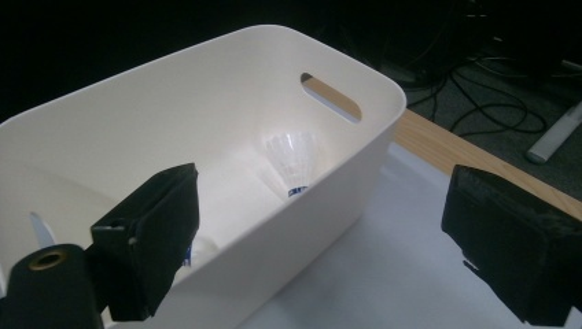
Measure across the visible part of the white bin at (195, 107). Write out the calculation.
Real size: about 22.3 cm
Edges: (155, 60), (253, 310)
Apparent size = sqrt((253 - 155)^2 + (310 - 60)^2) = 269 px
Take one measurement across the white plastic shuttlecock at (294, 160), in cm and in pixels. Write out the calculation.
Real size: about 5.1 cm
Edges: (277, 169), (315, 150)
Apparent size = sqrt((315 - 277)^2 + (169 - 150)^2) = 42 px
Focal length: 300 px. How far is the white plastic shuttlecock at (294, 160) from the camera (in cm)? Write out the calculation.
Distance = focal length * real size / apparent size = 300 * 5.1 / 42 = 36.4 cm
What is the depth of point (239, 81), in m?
0.321
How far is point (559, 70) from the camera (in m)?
1.503
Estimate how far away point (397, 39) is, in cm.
136.4
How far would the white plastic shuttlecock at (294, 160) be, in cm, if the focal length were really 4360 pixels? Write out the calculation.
Distance = focal length * real size / apparent size = 4360 * 5.1 / 42 = 529.4 cm
